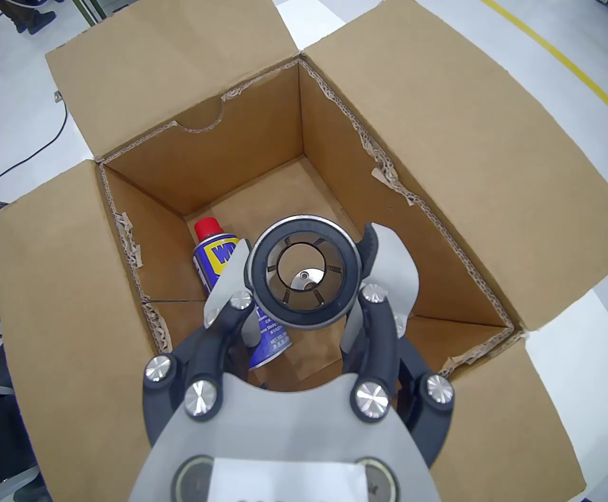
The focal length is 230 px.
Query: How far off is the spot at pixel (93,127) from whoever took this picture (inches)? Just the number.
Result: 8.0
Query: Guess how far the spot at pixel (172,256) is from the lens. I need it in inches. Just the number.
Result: 10.0
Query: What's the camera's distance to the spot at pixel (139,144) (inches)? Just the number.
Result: 8.4
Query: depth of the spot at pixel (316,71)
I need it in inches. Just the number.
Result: 8.5
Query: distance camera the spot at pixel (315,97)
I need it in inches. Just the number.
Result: 9.2
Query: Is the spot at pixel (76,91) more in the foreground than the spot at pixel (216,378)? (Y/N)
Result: N
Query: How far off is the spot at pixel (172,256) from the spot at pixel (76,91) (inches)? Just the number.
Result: 7.6
